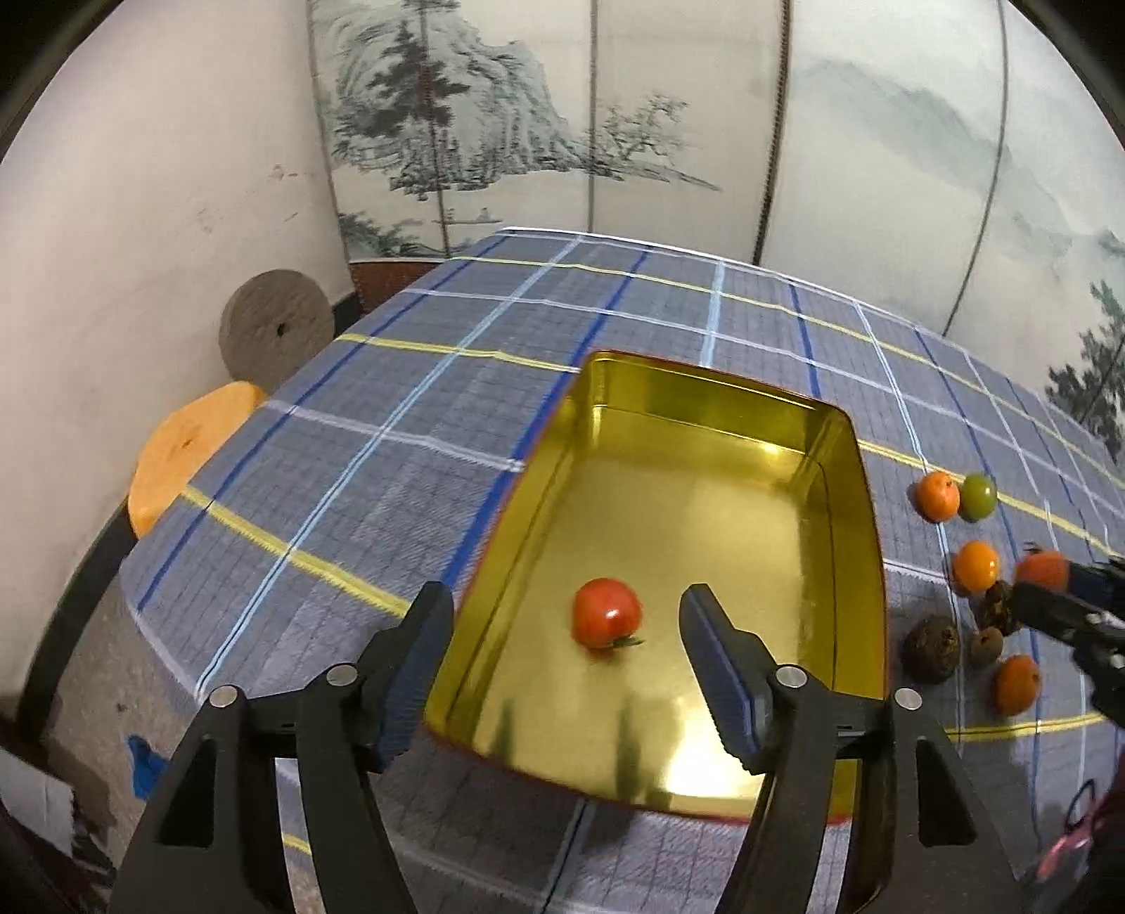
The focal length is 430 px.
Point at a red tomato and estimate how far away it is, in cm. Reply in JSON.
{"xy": [607, 607], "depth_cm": 17.8}
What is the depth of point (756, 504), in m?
0.246
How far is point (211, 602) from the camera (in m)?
0.194
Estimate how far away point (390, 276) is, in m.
1.431
